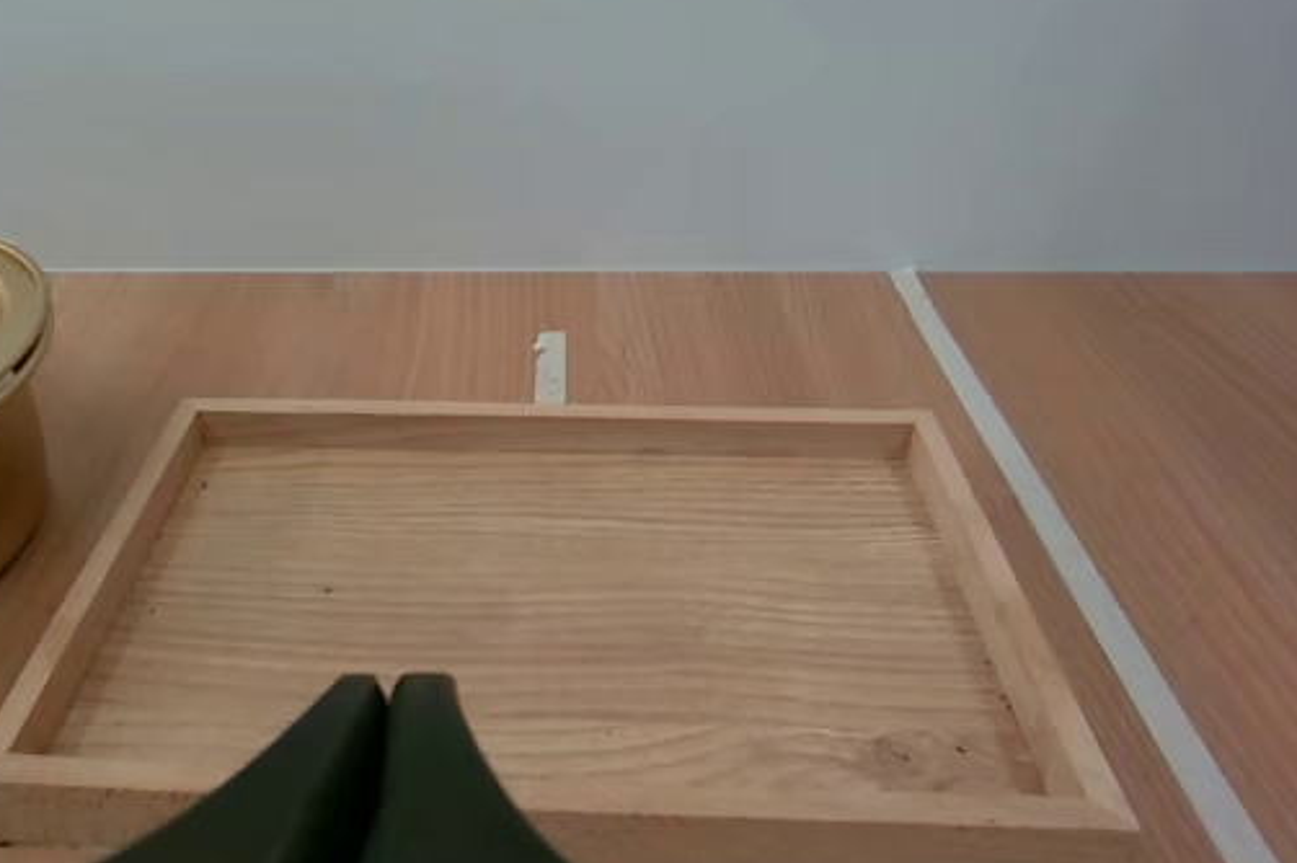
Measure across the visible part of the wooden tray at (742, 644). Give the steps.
Physical span: about 25.9 cm
Opposite edges: (58, 616), (1052, 654)
Apparent span = sqrt((1052 - 58)^2 + (654 - 616)^2) = 995 px
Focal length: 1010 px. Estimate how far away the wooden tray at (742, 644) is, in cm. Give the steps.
Distance from the camera = focal length * physical span / apparent span = 1010 * 25.9 / 995 = 26.3 cm
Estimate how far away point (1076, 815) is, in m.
0.214
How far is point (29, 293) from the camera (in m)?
0.318
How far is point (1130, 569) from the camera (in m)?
0.307
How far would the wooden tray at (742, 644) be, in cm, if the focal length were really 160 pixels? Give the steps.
Distance from the camera = focal length * physical span / apparent span = 160 * 25.9 / 995 = 4.2 cm
